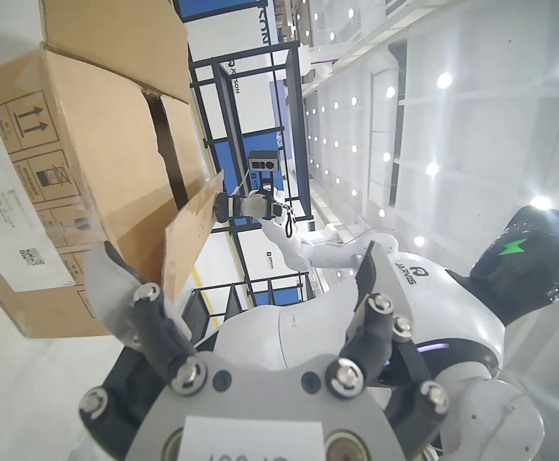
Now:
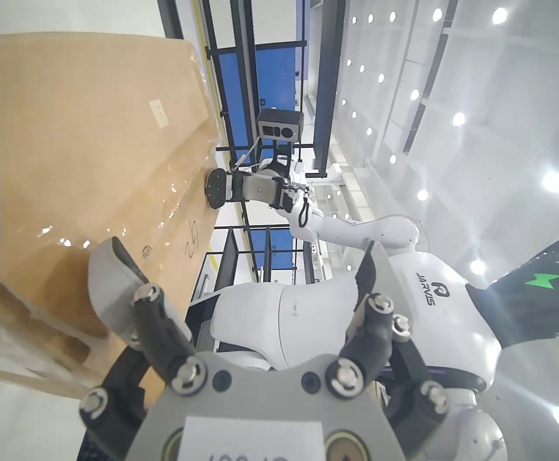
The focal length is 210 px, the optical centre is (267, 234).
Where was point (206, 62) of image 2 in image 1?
[204, 150]
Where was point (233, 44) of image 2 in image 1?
[225, 134]
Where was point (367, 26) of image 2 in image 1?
[334, 112]
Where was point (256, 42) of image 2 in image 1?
[242, 130]
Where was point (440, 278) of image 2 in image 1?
[417, 264]
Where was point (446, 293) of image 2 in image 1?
[425, 273]
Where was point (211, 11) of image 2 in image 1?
[209, 114]
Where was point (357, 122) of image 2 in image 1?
[342, 187]
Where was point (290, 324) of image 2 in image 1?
[290, 336]
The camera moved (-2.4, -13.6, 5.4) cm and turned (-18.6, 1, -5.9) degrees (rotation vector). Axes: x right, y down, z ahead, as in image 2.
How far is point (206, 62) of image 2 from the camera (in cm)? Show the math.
Same point in image 1: (204, 150)
Lens distortion: too large to triangulate
Depth by eye ≈ 240.4 cm
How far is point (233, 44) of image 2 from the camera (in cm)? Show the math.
Same point in image 1: (225, 134)
Lens distortion: too large to triangulate
Depth by eye ≈ 232.3 cm
